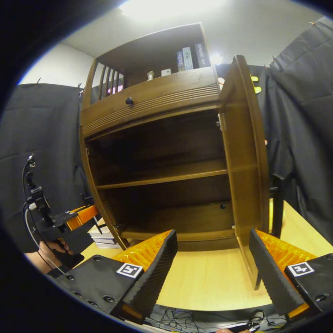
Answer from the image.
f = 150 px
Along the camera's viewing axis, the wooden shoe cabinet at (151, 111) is 46.0 cm out.
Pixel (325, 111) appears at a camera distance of 39.5 cm.
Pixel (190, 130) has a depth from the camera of 82.3 cm.
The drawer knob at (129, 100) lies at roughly 46.4 cm from the camera.
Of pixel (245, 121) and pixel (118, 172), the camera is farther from pixel (118, 172).
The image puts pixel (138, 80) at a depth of 80.6 cm.
